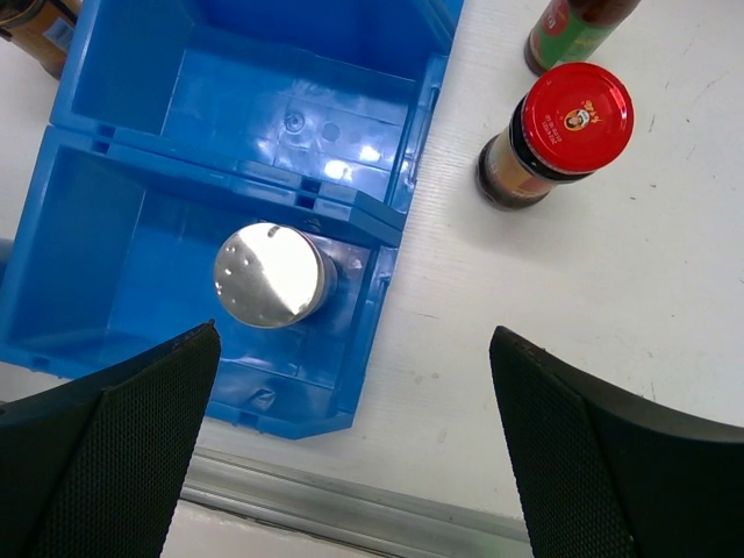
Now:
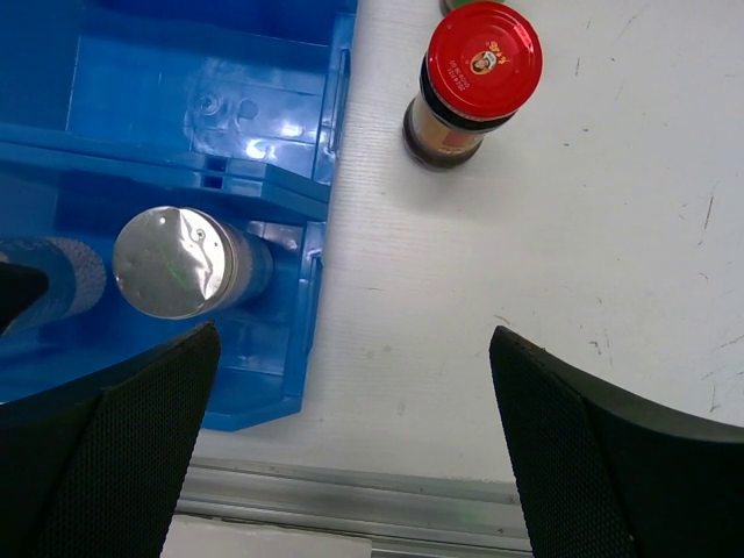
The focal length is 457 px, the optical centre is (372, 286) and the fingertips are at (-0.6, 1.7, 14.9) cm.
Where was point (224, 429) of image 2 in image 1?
[288, 437]
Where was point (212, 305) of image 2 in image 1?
[297, 318]
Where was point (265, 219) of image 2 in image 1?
[337, 238]
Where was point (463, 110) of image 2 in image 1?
[551, 162]
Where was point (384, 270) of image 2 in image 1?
[441, 299]
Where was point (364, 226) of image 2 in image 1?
[427, 254]
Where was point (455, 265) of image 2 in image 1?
[511, 303]
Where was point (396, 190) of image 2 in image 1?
[462, 223]
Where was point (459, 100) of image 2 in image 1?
[549, 152]
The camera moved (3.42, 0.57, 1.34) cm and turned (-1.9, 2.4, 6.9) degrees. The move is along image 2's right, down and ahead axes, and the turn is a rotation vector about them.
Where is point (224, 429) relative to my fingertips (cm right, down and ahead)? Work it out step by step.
Same point in image 1: (288, 437)
Lens distortion: small
Without the rotation = (288, 437) rotated by (1.9, -2.4, -6.9) degrees = (287, 432)
Disparity in x = 287 - 224 = 63 px
Pixels from centre = 287 - 372 = -85 px
Depth = (focal length * move right - pixels from centre * move ahead) / disparity = (457 * 3.42 - (-85) * 1.34) / 63 = (1562.94 - (-113.9)) / 63 = 1676.84 / 63 = 26.6 cm
Right of the camera = (x - centre x) * depth / focal length = (224 - 372) * 26.6 / 457 = -8.6 cm
Down from the camera = (y - centre y) * depth / focal length = (429 - 286) * 26.6 / 457 = 8.3 cm
Offset = (right, down, depth) - fingertips = (-8.6, 8.3, 26.6) - (-0.6, 1.7, 14.9) = (-8.0, 6.6, 11.7) cm
If I closed now, would that point be between the fingertips? no
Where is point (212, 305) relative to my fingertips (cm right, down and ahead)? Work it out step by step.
Same point in image 1: (297, 318)
Lens distortion: small
Without the rotation = (297, 318) rotated by (1.9, -2.4, -6.9) degrees = (281, 313)
Disparity in x = 281 - 212 = 69 px
Pixels from centre = 281 - 372 = -91 px
Depth = (focal length * move right - pixels from centre * move ahead) / disparity = (457 * 3.42 - (-91) * 1.34) / 69 = (1562.94 - (-121.94)) / 69 = 1684.88 / 69 = 24.4 cm
Right of the camera = (x - centre x) * depth / focal length = (212 - 372) * 24.4 / 457 = -8.5 cm
Down from the camera = (y - centre y) * depth / focal length = (305 - 286) * 24.4 / 457 = 1.0 cm
Offset = (right, down, depth) - fingertips = (-8.5, 1.0, 24.4) - (-0.6, 1.7, 14.9) = (-7.9, -0.7, 9.5) cm
If I closed now, would that point be between the fingertips? no
